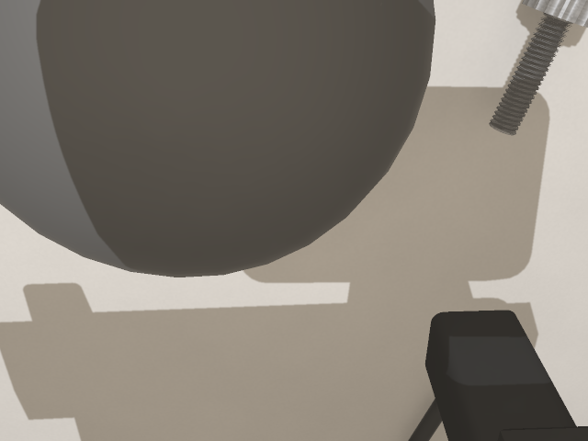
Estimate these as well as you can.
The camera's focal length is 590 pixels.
**What's the depth to the bolt at 542,55 (cm)? Tell me briefly.**
Roughly 11.2 centimetres.

**How far does the ball at 175,118 lie from the point of view of this shot (cm)? Tell me briefly.**
It's roughly 5.3 centimetres from the lens.

**distance camera the spot at 421,437
Report lengths in cm. Tell me briefly.**
Maybe 17.1 centimetres.

**From the camera, how far is the spot at 300,335 (cm)? Tell me briefly.**
About 15.5 centimetres.

**The spot at 133,263 is how far from the camera (cm)? Tell me briefly.**
The camera is 7.0 centimetres from the spot at 133,263.

**If I'm looking through this camera, how far away is the spot at 283,390 (cm)? Tell me briefly.**
Estimated at 16.4 centimetres.

